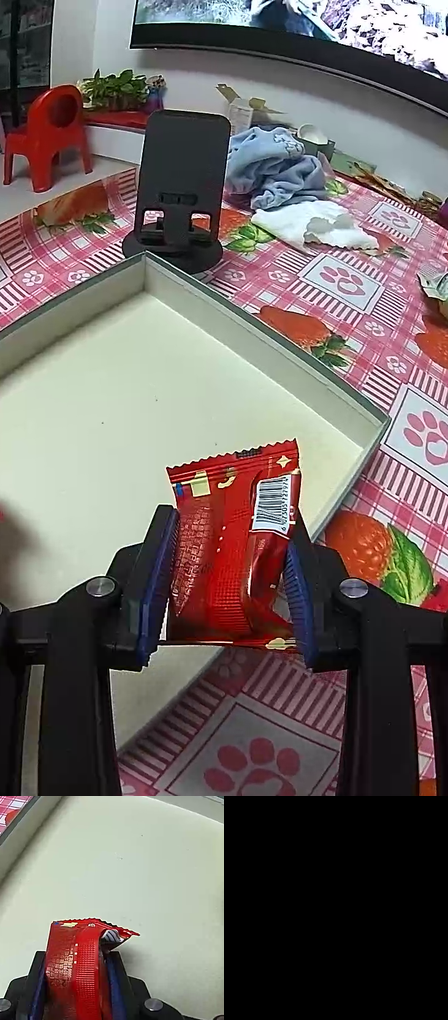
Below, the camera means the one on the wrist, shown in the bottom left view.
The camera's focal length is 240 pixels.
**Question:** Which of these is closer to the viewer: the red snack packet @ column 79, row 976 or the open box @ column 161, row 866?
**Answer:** red snack packet

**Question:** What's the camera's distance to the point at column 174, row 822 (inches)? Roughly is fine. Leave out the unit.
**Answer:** 9

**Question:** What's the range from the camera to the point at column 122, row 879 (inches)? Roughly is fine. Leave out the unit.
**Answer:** 7

